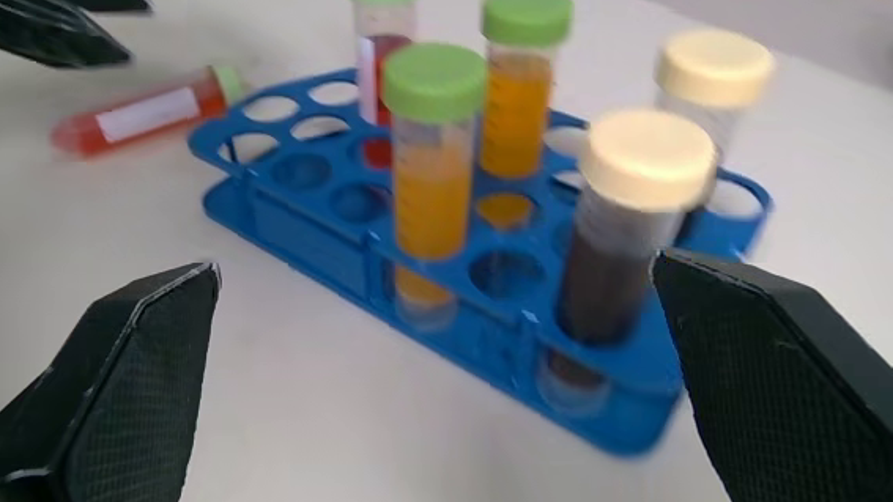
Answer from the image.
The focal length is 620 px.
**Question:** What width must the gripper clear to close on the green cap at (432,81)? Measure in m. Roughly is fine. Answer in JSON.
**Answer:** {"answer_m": 0.03}

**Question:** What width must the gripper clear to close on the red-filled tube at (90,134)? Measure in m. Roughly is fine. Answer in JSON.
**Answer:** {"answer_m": 0.02}

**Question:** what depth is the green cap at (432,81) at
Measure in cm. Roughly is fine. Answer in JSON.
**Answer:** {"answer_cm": 19}

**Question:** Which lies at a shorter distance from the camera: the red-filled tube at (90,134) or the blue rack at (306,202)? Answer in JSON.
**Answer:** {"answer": "blue rack"}

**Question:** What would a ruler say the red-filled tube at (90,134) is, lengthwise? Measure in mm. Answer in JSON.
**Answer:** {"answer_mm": 115}

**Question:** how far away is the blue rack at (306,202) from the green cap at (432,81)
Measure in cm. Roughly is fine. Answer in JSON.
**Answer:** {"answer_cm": 9}

